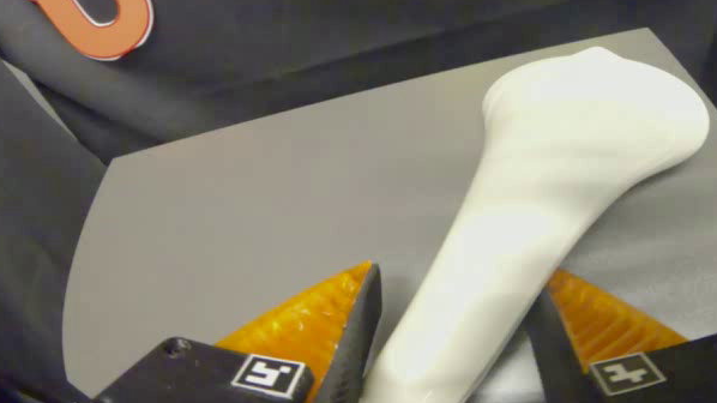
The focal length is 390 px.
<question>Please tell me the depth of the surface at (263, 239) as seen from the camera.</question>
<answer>The distance from the camera to the surface at (263, 239) is 0.21 m.</answer>
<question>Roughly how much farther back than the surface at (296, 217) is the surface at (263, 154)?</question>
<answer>Behind the surface at (296, 217), at a greater camera distance, sits the surface at (263, 154), by 0.04 m.</answer>
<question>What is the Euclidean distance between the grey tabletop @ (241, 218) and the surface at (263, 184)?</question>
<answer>The actual distance between the grey tabletop @ (241, 218) and the surface at (263, 184) is close to 0.03 m.</answer>
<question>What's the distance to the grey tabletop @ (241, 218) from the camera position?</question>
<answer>The distance from the camera to the grey tabletop @ (241, 218) is 0.23 m.</answer>
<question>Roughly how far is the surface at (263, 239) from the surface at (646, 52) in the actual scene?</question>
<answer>The estimated distance from the surface at (646, 52) to the surface at (263, 239) is 0.27 m.</answer>
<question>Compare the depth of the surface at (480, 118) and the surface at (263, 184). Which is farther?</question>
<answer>Of the pair the surface at (480, 118) and the surface at (263, 184), the one farther out is the surface at (263, 184).</answer>
